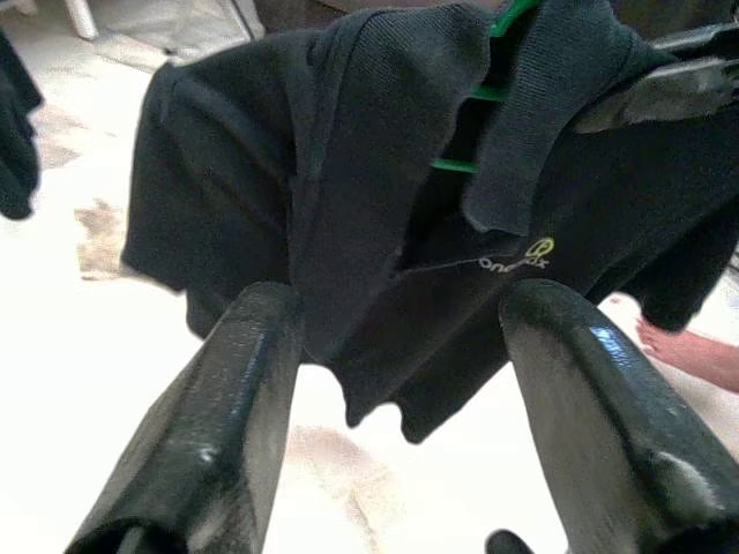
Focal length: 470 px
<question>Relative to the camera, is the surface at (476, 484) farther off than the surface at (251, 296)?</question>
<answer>yes</answer>
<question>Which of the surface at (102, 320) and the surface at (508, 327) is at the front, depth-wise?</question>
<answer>surface at (508, 327)</answer>
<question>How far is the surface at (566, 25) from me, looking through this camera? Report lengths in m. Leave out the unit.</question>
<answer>0.188</answer>
